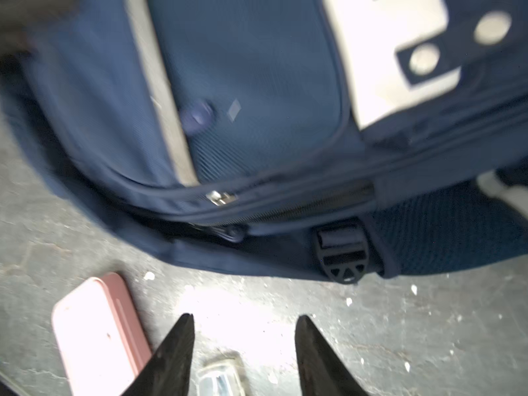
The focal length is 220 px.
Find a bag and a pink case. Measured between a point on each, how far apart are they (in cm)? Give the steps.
Bag: pixel (236, 110), depth: about 13.2 cm
Pink case: pixel (101, 341), depth: about 23.1 cm
Difference in the image plane: about 23.8 cm
Depth difference = 23.1 - 13.2 = 9.9 cm
Total distance = sqrt(difference in the image plane^2 + depth difference^2) = sqrt(23.8^2 + 9.9^2) = 25.8 cm
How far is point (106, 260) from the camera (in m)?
0.275
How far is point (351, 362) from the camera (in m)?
0.066
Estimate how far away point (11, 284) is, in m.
0.323
